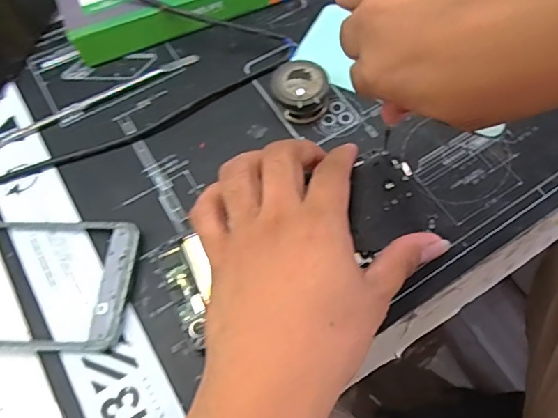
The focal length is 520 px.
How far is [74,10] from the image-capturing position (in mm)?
386

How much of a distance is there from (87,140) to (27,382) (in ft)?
0.511

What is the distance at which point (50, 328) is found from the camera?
319mm

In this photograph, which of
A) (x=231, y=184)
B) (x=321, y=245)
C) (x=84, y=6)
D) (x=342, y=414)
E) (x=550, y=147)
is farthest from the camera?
(x=342, y=414)

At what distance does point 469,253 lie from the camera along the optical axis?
304 millimetres

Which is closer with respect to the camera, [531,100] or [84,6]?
[531,100]

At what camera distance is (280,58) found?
0.386 metres

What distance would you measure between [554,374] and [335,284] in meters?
0.385

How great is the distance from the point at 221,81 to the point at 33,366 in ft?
0.702

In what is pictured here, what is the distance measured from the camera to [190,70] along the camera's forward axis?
392mm

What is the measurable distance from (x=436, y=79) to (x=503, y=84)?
0.025 metres

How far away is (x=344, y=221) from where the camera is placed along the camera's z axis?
26.6cm

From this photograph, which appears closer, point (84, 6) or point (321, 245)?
point (321, 245)

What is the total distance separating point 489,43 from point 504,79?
0.015m

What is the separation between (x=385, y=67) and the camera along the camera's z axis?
0.205 m

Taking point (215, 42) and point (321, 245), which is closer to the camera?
point (321, 245)

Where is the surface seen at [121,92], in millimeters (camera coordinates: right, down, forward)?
(-111, -84, 390)

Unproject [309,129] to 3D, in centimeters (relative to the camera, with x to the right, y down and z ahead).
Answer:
(2.2, -5.5, 35.8)

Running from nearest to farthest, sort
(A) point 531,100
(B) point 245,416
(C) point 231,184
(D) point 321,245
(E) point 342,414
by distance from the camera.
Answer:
(A) point 531,100 < (B) point 245,416 < (D) point 321,245 < (C) point 231,184 < (E) point 342,414

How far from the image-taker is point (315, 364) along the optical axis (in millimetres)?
229

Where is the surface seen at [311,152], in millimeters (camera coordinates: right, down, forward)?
(20, -34, 309)

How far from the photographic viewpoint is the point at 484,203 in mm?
316

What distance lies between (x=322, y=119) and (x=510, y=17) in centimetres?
19.5
